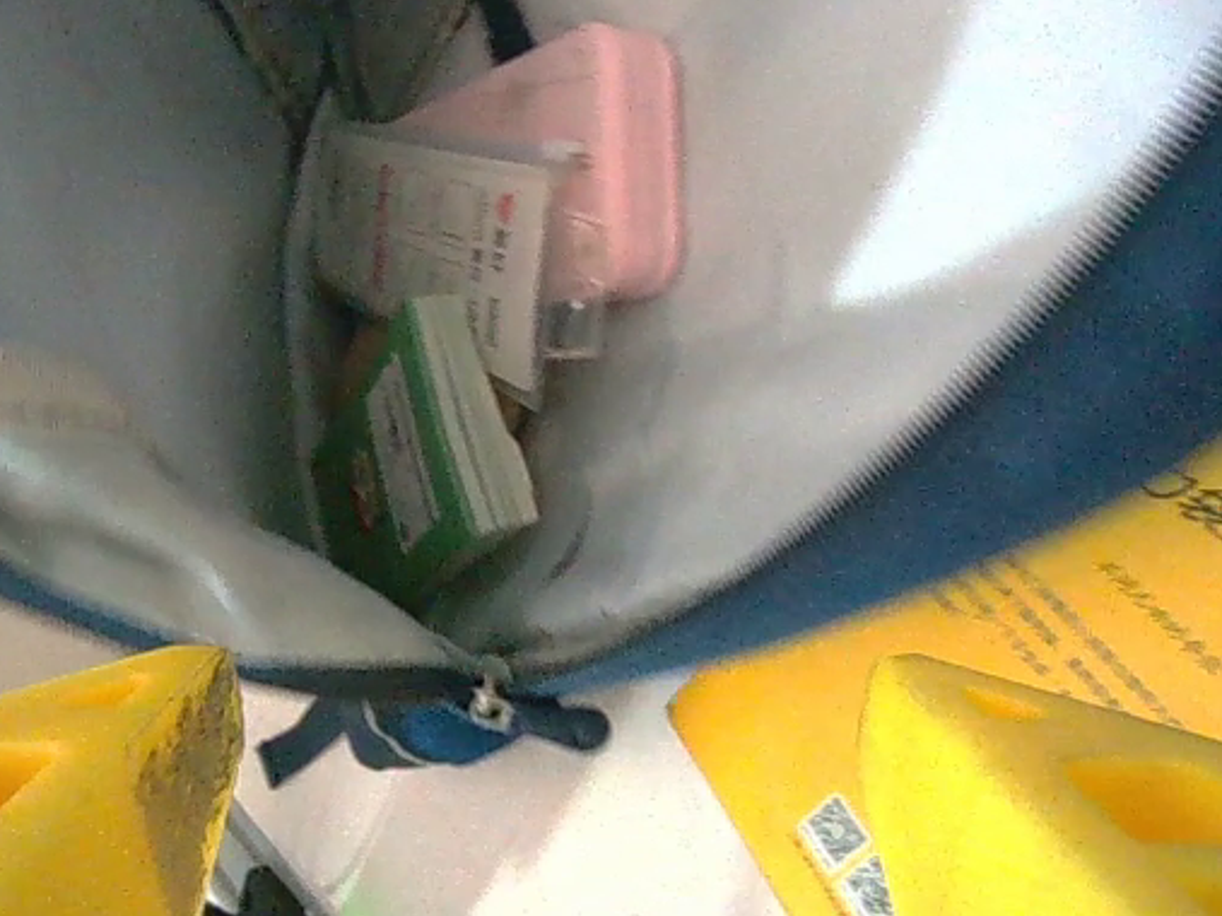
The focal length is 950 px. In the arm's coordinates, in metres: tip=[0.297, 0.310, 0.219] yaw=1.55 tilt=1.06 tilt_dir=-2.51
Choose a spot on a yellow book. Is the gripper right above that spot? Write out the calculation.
Yellow book: at (1165, 611)
Going straight down, the gripper lands at: (1159, 669)
Error right in the image ≈ 0.004 m
Error up in the image ≈ 0.013 m
Image right, in the arm's axes = (cos(yaw), sin(yaw)) = (cos(1.55), sin(1.55)) = (0.021, 1.000)
Image up, in the arm's axes = (-sin(yaw), cos(yaw)) = (-1.000, 0.021)
Move = error right · image right + error up · image up = 0.004 · (0.021, 1.000) + 0.013 · (-1.000, 0.021) = (-0.013, 0.004) m
New position = tip + move = (0.297, 0.310) + (-0.013, 0.004) = (0.284, 0.314) m
Distance to move = √((-0.013)² + 0.004²) = 0.014 m
Lined up (within 0.02 m)? 0.014 < 0.02, so yes
